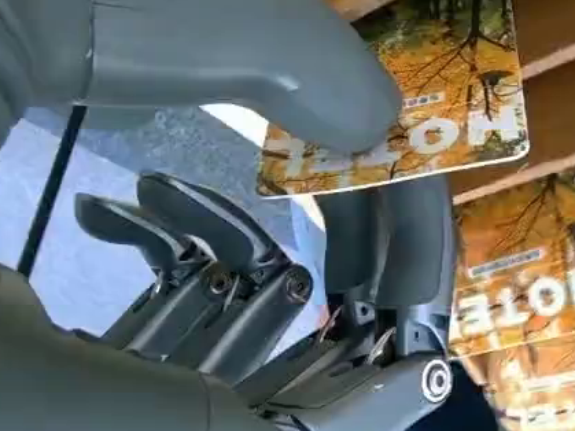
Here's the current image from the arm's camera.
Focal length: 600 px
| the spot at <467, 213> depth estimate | 0.133 meters |
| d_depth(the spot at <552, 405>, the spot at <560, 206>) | 0.021 meters |
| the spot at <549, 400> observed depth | 0.139 meters |
